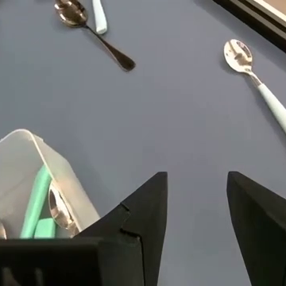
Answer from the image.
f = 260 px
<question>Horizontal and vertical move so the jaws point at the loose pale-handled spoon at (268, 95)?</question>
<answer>Right 87 millimeters / up 4 millimeters</answer>
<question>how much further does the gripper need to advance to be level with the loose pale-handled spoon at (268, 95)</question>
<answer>Around 188 millimeters</answer>
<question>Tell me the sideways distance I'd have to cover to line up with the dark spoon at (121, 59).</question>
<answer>Left 87 millimeters</answer>
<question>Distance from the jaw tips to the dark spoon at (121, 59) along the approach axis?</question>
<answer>Around 265 millimeters</answer>
